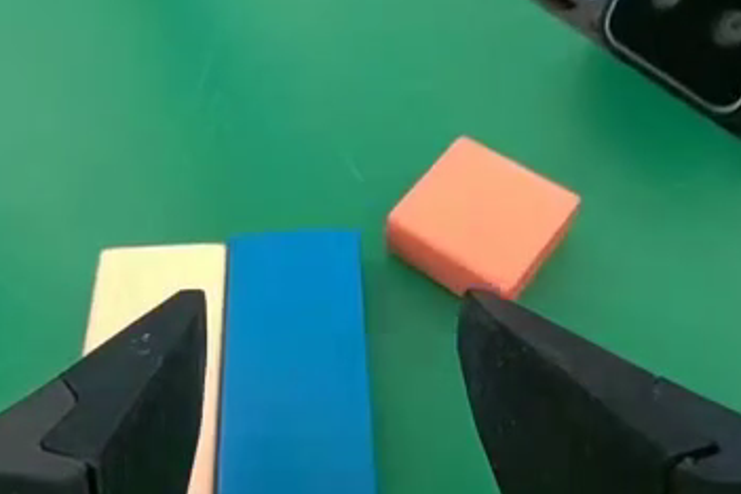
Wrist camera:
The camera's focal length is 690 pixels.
Moving the tan block located at (153, 279) the least distance sideways to touch a side border, which border, left or right, would it touch?
left
Because of the orange block located at (484, 216), which side of the frame is the safe lane, left or right?
left
After the blue block located at (296, 370) and the orange block located at (484, 216) trade places, the blue block located at (296, 370) ends up on which side of where it started in the image, left or right?
right
If the arm picks up the tan block located at (153, 279) and sets it down on the blue block located at (296, 370), is its sideways motion in the image leftward?
no
